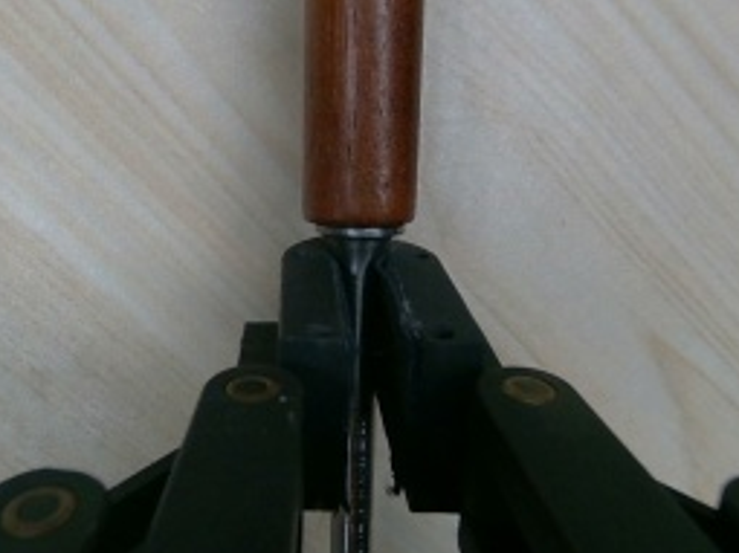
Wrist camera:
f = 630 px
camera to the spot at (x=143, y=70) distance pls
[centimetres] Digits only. 10.9
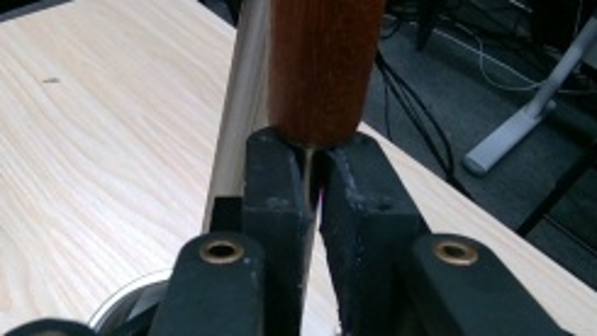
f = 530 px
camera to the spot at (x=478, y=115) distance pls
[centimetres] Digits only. 229.5
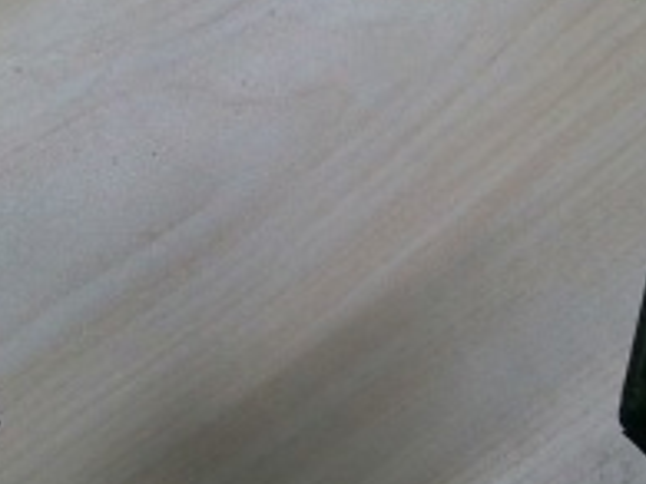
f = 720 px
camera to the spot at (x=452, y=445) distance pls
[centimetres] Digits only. 13.8
